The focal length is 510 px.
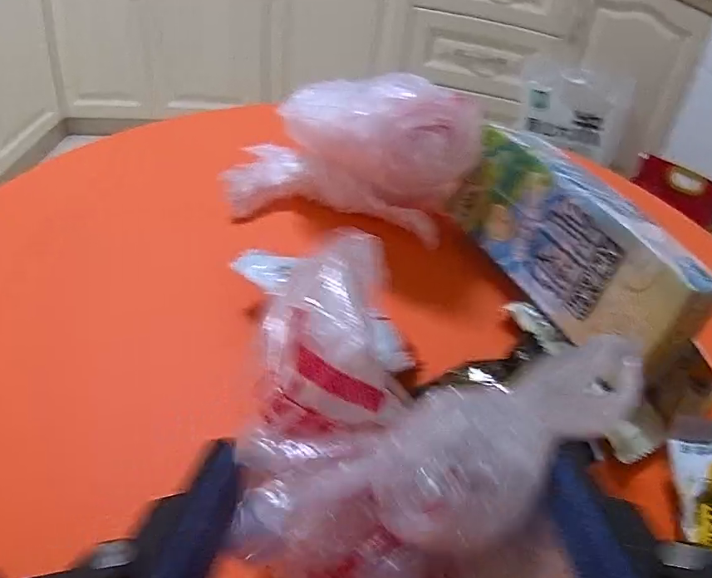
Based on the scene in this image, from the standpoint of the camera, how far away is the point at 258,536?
0.09 metres

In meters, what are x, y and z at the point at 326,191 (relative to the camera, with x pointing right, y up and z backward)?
(-0.015, 0.051, -0.271)

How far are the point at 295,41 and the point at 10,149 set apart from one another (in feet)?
2.94

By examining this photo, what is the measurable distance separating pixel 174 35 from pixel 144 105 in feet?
0.99

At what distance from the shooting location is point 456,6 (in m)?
1.26

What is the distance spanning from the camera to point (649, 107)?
1273 mm

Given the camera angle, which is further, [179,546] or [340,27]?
[340,27]

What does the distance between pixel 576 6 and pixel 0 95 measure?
1574mm

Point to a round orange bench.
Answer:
(1,335)

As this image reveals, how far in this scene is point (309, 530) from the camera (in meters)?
0.09

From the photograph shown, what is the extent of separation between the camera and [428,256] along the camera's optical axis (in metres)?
0.25

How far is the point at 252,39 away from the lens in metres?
1.45

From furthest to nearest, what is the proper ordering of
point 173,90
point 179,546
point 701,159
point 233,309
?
point 173,90 → point 701,159 → point 233,309 → point 179,546

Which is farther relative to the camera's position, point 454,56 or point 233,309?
point 454,56

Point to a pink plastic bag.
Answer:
[383,144]

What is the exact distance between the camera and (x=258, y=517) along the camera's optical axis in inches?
3.72

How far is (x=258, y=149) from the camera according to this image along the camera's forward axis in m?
0.31

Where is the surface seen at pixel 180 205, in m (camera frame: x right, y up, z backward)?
(-0.092, 0.044, -0.263)

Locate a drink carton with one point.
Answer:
(599, 261)

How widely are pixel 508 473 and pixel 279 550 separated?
0.155ft

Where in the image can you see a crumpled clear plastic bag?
(416, 526)
